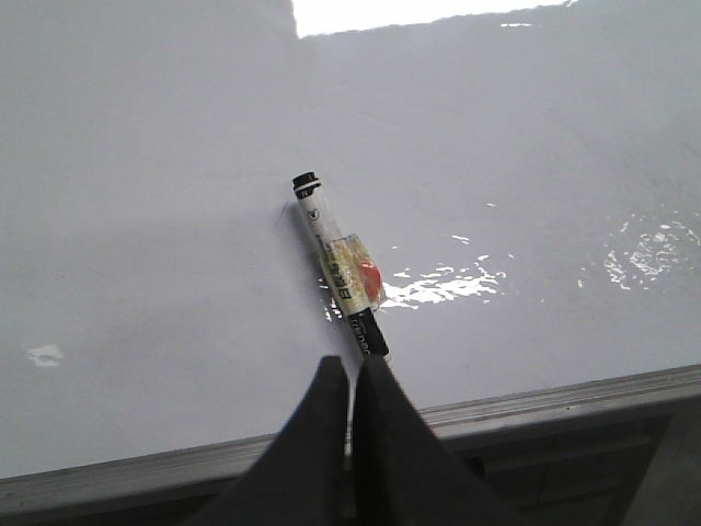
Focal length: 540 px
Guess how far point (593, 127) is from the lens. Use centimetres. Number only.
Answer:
33.4
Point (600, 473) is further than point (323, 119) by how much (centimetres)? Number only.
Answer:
14.9
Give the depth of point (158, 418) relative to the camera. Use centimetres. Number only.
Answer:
29.2
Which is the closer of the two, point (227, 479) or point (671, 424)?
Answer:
point (227, 479)
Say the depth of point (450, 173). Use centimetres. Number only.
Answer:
32.2
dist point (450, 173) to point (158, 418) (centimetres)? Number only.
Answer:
21.4
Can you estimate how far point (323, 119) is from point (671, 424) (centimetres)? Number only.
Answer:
35.4
